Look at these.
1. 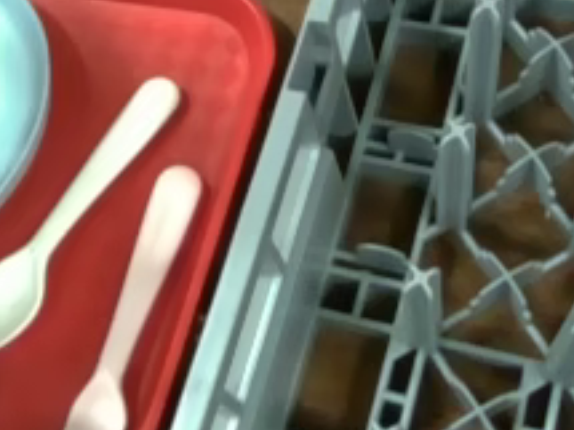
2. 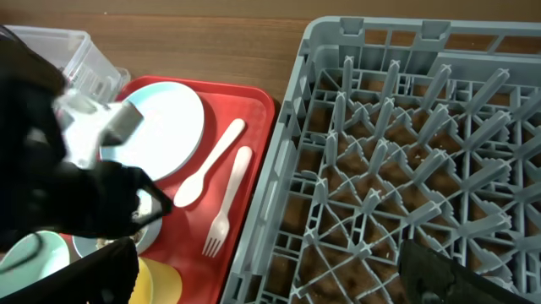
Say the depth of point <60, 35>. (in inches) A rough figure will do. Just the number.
18
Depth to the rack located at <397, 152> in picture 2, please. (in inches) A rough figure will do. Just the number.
13
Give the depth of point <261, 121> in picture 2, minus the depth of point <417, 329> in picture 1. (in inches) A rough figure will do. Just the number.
3
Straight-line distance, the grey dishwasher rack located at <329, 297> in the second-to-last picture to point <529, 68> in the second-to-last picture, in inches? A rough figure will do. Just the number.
5
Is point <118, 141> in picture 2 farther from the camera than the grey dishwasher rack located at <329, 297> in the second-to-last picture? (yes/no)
No.
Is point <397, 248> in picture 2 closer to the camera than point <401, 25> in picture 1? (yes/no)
Yes.
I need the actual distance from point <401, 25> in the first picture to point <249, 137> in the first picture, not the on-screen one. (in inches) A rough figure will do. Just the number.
3
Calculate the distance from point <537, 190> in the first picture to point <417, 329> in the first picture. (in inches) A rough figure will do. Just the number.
3
